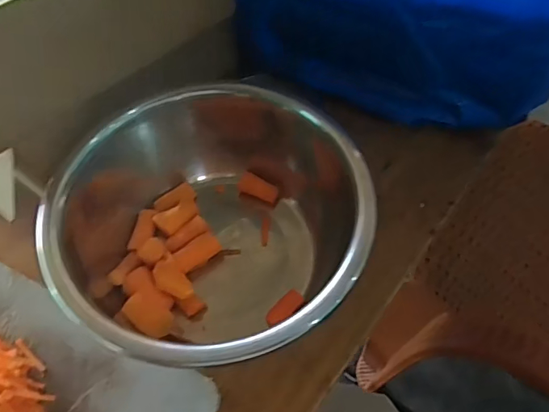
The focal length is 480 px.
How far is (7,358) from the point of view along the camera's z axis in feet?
1.16

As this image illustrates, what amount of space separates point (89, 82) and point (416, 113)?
0.31m

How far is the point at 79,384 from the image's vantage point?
356 millimetres

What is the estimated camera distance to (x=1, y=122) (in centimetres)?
35.3

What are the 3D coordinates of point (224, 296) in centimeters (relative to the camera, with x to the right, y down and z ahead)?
(-4.3, 7.7, 40.6)

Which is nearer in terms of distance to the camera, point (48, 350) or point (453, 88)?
point (48, 350)

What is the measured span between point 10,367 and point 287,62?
36.9cm

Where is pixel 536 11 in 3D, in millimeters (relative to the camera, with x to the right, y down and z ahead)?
(201, -149, 368)

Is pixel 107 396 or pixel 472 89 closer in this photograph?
pixel 107 396

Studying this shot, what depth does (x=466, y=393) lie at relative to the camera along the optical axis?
90.5 centimetres

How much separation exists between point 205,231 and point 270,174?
90 millimetres

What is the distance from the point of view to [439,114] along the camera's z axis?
476 millimetres

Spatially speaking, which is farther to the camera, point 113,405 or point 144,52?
point 144,52

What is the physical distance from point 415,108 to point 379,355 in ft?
1.76

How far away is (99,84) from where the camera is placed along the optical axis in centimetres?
39.5

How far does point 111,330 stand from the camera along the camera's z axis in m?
0.29

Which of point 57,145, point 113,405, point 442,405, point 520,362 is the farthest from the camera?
point 442,405

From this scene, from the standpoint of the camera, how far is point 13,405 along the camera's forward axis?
1.094ft

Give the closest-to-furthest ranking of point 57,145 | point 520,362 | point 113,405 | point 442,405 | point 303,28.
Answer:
point 113,405, point 57,145, point 303,28, point 520,362, point 442,405

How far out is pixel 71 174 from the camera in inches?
13.94

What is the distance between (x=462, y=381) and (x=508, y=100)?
629 millimetres

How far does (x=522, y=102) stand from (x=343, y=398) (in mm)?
362

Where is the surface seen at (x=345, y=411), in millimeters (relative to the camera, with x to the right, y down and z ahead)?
(77, 223, 520)
